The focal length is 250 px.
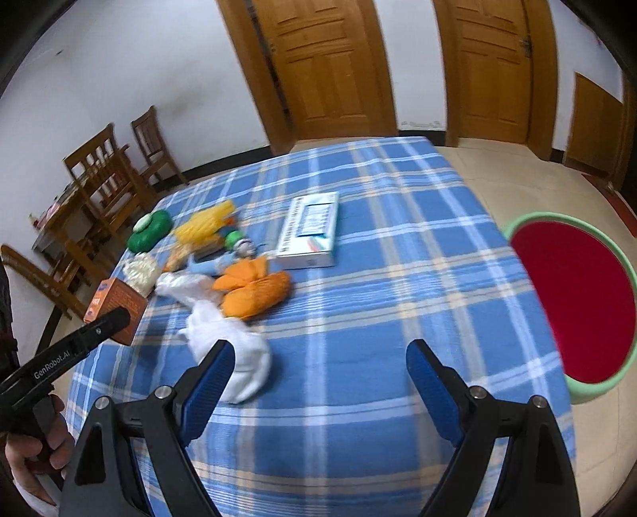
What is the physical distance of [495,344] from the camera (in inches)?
5.03

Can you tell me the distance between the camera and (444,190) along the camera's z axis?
0.238 meters

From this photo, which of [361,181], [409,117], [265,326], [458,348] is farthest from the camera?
[409,117]

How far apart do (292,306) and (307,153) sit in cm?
30.0

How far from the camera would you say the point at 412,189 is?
250 mm

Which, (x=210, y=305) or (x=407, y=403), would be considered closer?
(x=407, y=403)

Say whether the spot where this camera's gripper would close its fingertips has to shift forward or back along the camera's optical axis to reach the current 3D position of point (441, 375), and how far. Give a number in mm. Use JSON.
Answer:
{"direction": "back", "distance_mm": 51}

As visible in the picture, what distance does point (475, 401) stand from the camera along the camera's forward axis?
0.062 m

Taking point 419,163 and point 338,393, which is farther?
point 419,163

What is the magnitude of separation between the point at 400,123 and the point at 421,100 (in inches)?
9.54

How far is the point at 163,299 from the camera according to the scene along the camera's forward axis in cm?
23.7

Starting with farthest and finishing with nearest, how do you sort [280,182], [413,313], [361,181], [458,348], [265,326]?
[280,182] → [361,181] → [265,326] → [413,313] → [458,348]

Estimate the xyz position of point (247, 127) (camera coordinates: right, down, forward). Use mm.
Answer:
(-560, -1159, 1596)

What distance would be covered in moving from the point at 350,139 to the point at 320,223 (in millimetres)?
1840

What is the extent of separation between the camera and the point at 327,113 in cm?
165.3

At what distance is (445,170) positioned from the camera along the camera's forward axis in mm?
264

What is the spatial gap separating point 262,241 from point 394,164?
0.203m

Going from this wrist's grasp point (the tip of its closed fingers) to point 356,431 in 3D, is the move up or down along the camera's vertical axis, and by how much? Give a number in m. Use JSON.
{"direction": "down", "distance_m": 0.055}

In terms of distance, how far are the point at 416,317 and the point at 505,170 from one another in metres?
1.636

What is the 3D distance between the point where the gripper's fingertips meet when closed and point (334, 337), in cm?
3.8

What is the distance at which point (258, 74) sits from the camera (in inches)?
49.56

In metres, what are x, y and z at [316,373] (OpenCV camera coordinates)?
(-0.002, 0.064, 0.152)

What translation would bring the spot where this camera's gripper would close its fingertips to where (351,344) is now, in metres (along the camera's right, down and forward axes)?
(0.020, 0.009, 0.030)

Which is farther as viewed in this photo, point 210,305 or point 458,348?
point 210,305

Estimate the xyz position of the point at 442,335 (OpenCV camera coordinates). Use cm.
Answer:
(8.1, 3.9, 14.5)

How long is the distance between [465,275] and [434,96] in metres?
1.648

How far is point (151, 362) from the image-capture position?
0.608 ft
